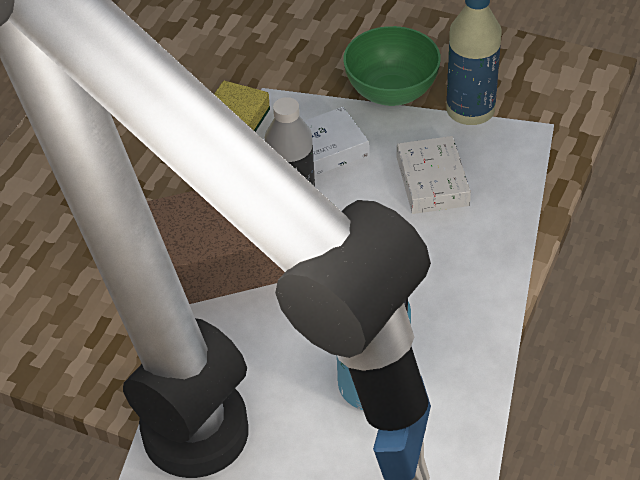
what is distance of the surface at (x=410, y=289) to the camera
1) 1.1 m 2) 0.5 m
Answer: 1
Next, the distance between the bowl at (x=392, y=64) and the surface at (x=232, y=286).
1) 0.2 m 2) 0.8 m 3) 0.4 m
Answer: 3
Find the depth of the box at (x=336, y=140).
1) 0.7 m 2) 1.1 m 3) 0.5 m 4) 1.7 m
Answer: 4
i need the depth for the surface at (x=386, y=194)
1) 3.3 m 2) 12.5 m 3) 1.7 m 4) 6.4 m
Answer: 3
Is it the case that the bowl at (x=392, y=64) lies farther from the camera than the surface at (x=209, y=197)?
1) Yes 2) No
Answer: 1
